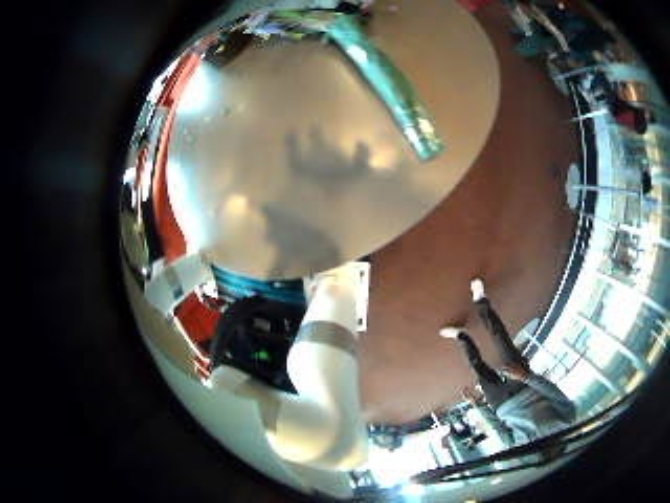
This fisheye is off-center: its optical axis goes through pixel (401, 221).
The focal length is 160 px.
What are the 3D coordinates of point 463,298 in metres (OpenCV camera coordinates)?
(0.556, 0.698, 1.278)

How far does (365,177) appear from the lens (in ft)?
0.688

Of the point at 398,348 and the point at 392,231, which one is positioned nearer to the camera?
the point at 392,231

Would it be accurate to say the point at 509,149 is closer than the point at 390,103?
No

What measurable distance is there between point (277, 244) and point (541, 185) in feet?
6.423

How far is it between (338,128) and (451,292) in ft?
4.503

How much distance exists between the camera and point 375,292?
110.5 centimetres

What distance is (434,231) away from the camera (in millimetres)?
1102

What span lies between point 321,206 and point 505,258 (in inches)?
62.17

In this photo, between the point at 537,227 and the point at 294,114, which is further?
the point at 537,227

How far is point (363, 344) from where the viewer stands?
1.183m

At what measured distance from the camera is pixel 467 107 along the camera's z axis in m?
0.213

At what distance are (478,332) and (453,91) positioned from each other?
2063 mm

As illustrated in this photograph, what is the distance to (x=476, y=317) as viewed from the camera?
136.7cm

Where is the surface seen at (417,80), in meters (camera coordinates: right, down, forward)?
(0.024, -0.219, 0.190)

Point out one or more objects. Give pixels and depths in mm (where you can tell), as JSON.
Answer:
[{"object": "round table", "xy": [252, 126]}, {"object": "bouquet", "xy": [390, 89], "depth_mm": 161}, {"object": "person", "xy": [499, 336]}]

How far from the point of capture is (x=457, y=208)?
110.3 cm

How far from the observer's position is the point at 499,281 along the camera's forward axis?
1333 mm
